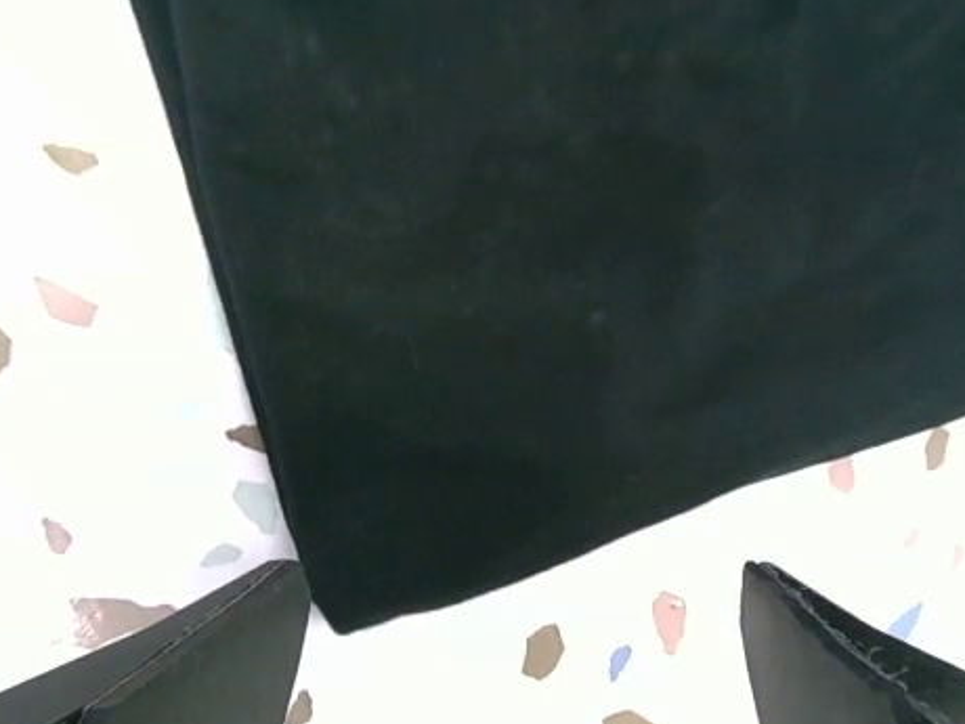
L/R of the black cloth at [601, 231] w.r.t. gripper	right
